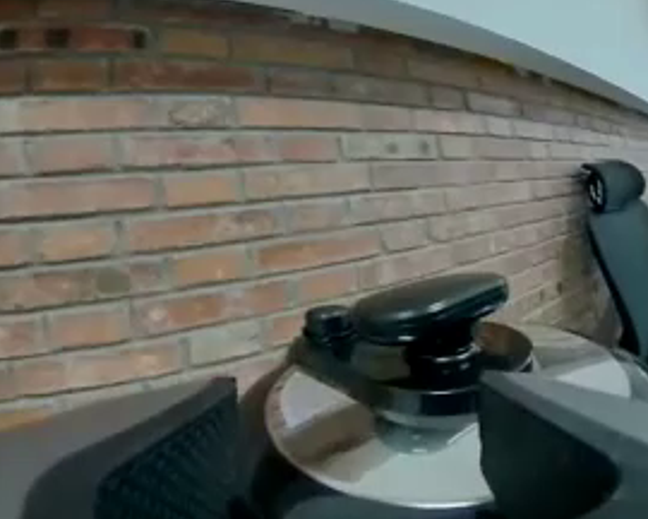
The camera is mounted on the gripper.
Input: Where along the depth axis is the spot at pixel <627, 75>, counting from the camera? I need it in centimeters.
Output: Depth: 101.1cm.
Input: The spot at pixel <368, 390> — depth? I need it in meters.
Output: 0.181m, roughly.
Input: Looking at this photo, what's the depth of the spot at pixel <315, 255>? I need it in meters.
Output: Around 0.607m.
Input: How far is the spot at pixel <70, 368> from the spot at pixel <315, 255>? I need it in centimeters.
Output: Straight line: 40.2cm.
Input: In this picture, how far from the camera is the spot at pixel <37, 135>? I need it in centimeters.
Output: 40.9cm.
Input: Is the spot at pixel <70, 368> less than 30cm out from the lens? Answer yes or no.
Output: No.
